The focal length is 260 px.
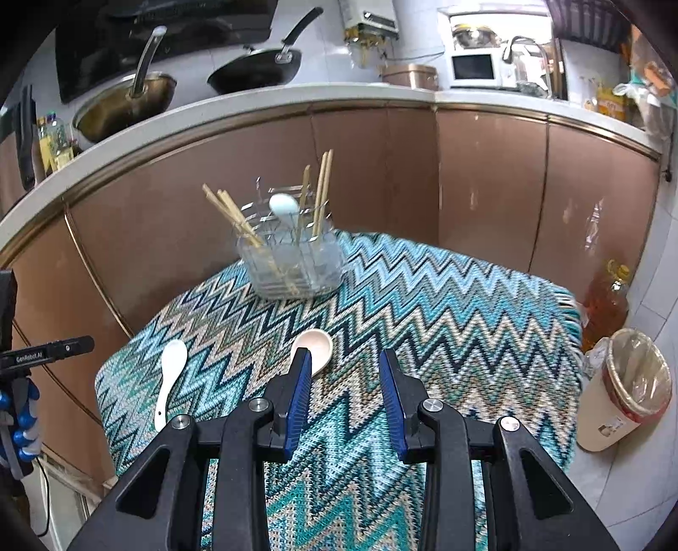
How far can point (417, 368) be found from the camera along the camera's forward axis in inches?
9.99

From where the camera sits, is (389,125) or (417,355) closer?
(417,355)

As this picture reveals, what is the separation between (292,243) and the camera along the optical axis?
326 millimetres

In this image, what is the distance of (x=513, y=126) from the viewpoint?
628mm

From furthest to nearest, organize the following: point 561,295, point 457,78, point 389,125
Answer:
point 457,78
point 389,125
point 561,295

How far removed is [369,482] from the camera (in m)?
0.166

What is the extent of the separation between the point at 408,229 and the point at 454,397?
82.1 centimetres

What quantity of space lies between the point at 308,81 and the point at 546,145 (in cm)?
107.3

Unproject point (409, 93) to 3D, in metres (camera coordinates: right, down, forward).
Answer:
(0.217, -0.656, 0.680)

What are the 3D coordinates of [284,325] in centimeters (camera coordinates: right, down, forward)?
(-7.9, 4.8, 33.9)

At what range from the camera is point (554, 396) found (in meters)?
0.180

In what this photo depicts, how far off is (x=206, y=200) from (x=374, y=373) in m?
0.439

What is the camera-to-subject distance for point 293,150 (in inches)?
20.72

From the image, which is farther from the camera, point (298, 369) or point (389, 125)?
point (389, 125)

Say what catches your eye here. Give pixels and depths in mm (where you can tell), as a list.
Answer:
- beige spoon [316, 345]
- clear utensil holder [292, 267]
- pale blue spoon [283, 207]: 324 mm

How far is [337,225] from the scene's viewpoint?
2.322ft

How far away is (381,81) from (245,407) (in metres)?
1.742

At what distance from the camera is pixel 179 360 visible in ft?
0.947
